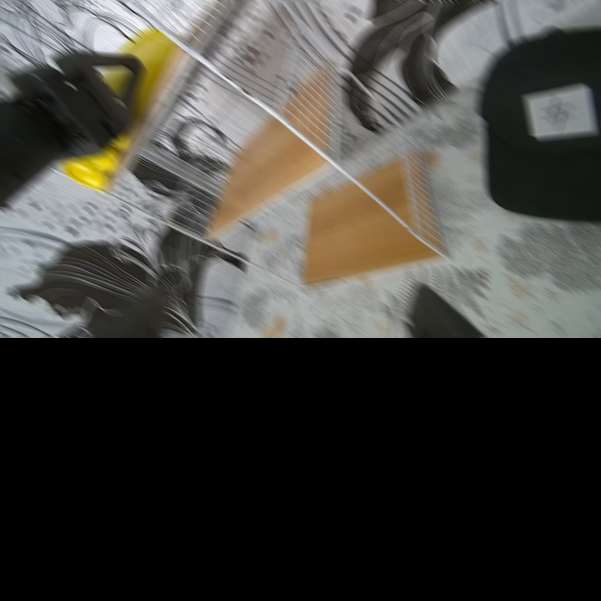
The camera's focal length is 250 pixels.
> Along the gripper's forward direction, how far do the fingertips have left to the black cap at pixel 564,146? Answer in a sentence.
The gripper's remaining advance to be level with the black cap at pixel 564,146 is 20.1cm.
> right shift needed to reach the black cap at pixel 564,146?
yes
